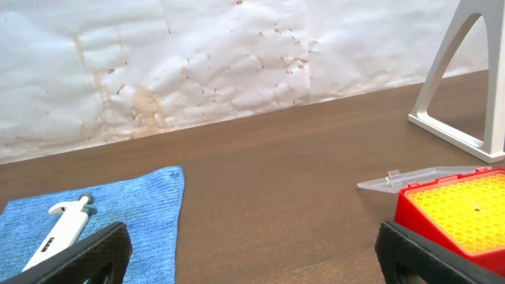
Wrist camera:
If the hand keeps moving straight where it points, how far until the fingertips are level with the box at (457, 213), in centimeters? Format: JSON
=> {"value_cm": 12.0}
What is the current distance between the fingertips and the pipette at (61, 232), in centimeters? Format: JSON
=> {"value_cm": 33.9}
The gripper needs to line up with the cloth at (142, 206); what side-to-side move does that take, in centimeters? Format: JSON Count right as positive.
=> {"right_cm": -16.9}
